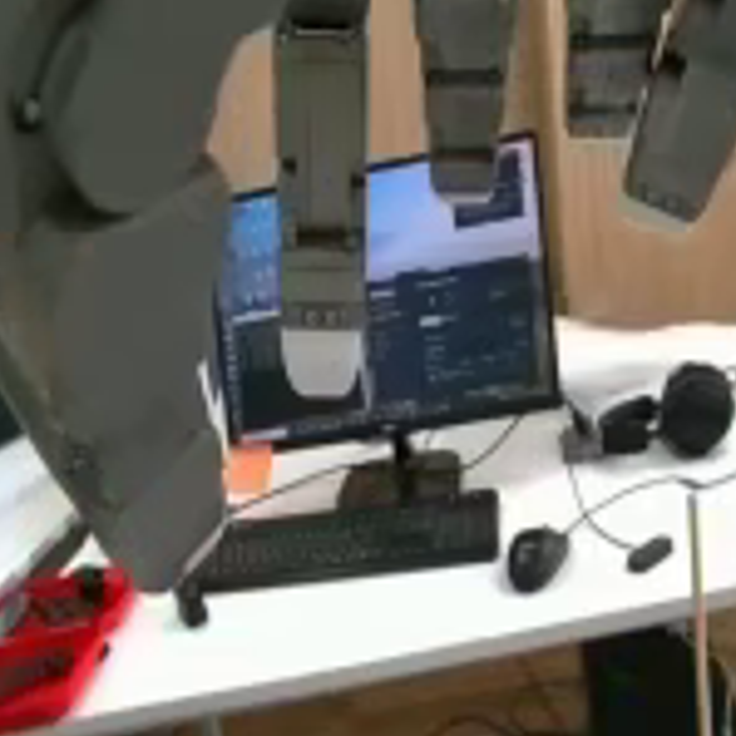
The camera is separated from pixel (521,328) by 40.7 inches.
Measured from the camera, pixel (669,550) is 30.9 inches away.
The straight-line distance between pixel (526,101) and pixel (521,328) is 70.5 inches.
